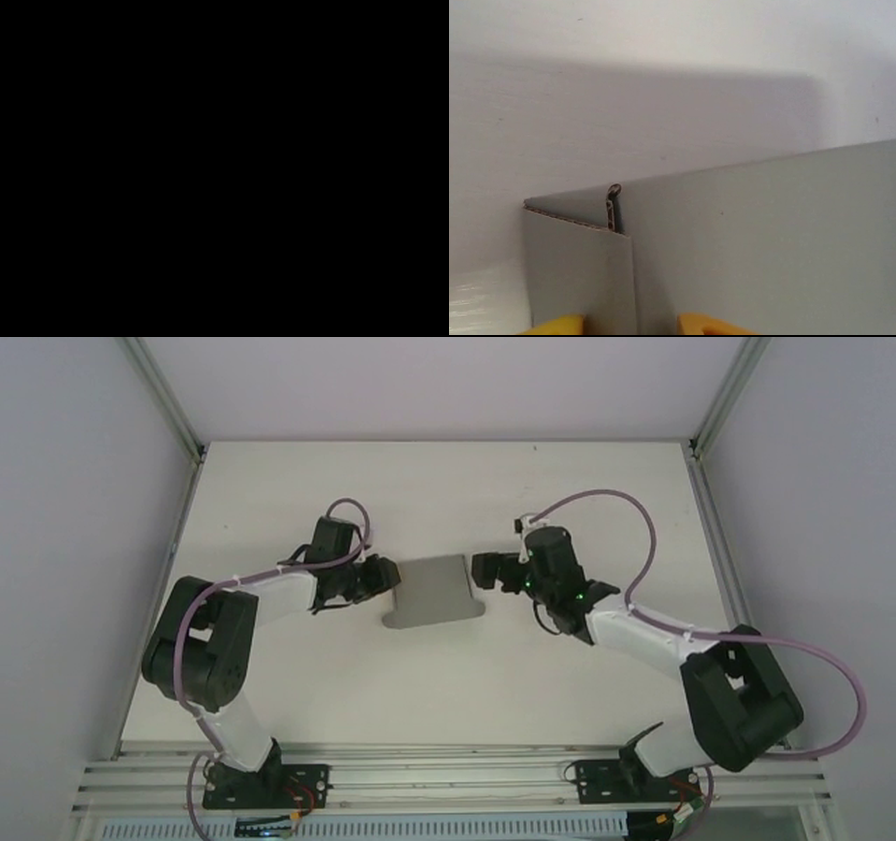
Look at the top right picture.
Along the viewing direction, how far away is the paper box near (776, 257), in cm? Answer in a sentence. The depth of the paper box near (776, 257) is 9.9 cm.
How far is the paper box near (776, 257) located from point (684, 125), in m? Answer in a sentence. The actual distance between the paper box near (776, 257) and point (684, 125) is close to 0.064 m.
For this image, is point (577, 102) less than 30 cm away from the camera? yep
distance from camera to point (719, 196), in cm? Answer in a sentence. Seen from the camera, point (719, 196) lies at a depth of 8.8 cm.
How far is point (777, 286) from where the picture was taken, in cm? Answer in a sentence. Looking through the camera, point (777, 286) is about 10.0 cm away.
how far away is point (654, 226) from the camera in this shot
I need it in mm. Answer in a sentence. Point (654, 226) sits 76 mm from the camera.
